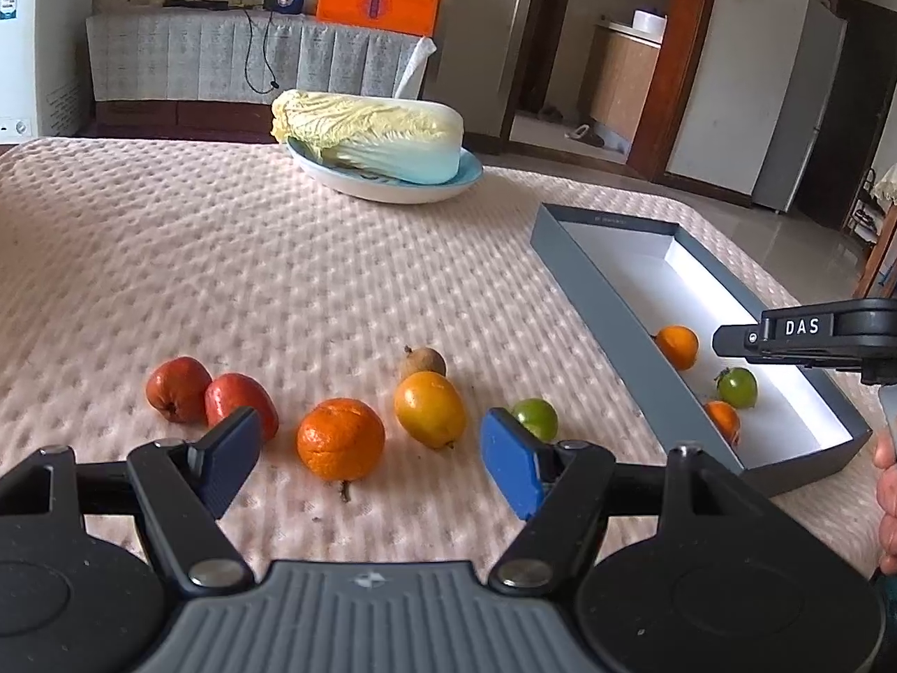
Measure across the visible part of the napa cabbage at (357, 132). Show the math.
Actual size ≈ 19.2 cm
Edges: (273, 119), (460, 148)
Apparent size = sqrt((460 - 273)^2 + (148 - 119)^2) = 189 px
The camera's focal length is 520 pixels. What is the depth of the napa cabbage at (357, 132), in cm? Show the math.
Distance from the camera = focal length * actual size / apparent size = 520 * 19.2 / 189 = 52.8 cm
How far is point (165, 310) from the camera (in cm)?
30.8
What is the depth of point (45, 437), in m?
0.210
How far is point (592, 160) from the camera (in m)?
2.662
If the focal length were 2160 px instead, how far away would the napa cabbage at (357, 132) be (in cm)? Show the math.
Distance from the camera = focal length * actual size / apparent size = 2160 * 19.2 / 189 = 219.4 cm
